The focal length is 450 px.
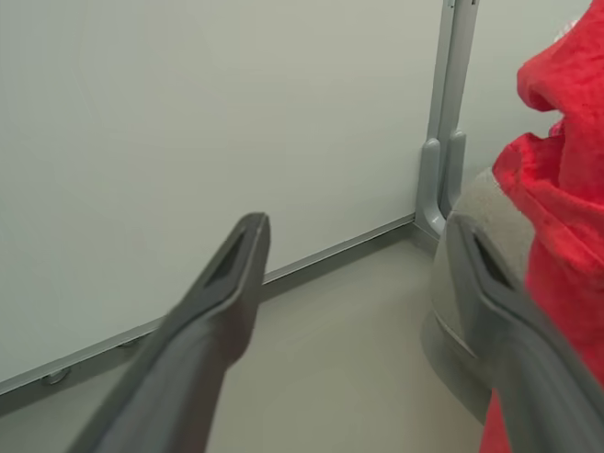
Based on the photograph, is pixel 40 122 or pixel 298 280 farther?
pixel 298 280

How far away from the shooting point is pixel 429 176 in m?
0.825

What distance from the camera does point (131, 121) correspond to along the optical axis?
0.524 metres

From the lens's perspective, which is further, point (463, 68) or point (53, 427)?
point (463, 68)

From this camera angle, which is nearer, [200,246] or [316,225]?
[200,246]

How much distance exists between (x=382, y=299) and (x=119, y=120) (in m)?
0.515

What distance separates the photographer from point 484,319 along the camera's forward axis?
0.083 meters

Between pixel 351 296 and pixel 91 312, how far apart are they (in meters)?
0.413

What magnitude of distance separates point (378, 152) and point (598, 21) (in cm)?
62.4

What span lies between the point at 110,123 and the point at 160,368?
0.501 metres

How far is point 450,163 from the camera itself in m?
0.846

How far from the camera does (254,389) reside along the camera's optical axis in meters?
0.668

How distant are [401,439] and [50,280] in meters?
0.490

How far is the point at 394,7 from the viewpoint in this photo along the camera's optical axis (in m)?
0.622

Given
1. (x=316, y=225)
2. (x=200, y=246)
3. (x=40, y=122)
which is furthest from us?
(x=316, y=225)

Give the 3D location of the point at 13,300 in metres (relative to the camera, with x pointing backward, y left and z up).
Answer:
(-0.564, 0.343, -0.088)

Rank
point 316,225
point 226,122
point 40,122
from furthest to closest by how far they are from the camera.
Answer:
point 316,225, point 226,122, point 40,122

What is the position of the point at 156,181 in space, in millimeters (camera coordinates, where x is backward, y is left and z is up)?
(-578, 180, 58)

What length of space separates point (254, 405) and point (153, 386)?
623 millimetres

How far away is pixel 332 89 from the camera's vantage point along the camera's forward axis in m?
0.638

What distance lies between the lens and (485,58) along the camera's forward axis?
2.499ft

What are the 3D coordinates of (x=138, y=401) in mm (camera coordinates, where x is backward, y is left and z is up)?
(-66, 23, -24)

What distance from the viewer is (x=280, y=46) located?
567 mm
